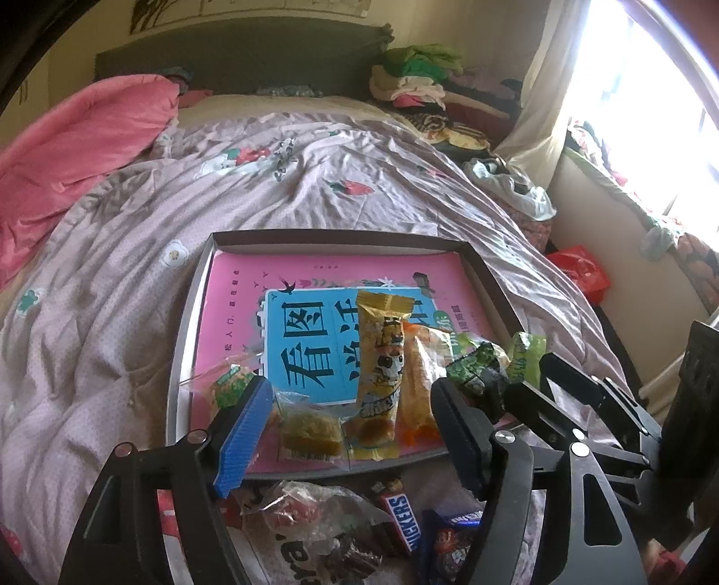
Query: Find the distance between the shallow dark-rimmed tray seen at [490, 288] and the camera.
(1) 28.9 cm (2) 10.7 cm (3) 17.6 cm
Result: 1
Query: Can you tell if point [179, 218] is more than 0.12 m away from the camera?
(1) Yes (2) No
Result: 1
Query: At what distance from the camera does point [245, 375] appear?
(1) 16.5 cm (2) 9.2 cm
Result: 1
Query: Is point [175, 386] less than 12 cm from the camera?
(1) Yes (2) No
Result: 2
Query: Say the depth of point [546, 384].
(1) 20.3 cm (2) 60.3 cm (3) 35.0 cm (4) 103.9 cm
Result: 1
